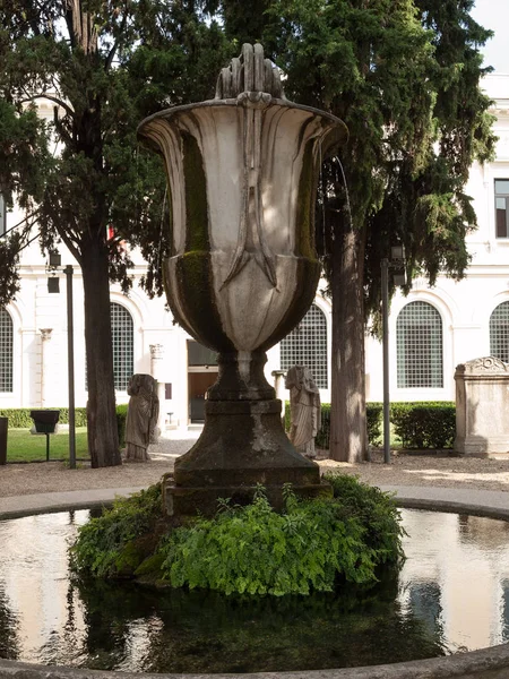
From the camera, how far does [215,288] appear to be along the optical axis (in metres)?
5.49

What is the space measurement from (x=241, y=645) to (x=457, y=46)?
13.6 metres

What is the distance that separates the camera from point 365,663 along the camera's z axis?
3.63 m

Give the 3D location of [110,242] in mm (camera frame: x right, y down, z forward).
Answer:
(-2503, -1679, 15820)

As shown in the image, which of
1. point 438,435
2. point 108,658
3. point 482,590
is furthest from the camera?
point 438,435

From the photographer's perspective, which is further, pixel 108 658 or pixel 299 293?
pixel 299 293

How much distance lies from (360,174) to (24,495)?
6911 mm

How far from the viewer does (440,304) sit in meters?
33.3

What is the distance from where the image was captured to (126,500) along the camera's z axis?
6.04m

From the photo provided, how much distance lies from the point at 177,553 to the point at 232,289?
5.18ft

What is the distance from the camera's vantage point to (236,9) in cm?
1462

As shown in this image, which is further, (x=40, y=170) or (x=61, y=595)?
(x=40, y=170)

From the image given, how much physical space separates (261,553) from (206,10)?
12.5 m

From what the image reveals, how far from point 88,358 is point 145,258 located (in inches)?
81.1

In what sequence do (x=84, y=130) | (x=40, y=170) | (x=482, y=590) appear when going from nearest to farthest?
(x=482, y=590) → (x=40, y=170) → (x=84, y=130)

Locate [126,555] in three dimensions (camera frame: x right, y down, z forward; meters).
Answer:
(-0.75, 1.26, 5.34)

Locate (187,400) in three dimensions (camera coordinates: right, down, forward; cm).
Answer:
(-237, 213, 3212)

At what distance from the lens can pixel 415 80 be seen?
44.4ft

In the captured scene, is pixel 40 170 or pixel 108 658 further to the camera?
pixel 40 170

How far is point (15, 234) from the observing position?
53.1ft

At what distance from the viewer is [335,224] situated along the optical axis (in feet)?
51.1

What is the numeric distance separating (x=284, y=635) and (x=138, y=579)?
4.48 ft

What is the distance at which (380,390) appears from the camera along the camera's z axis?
31.9 meters
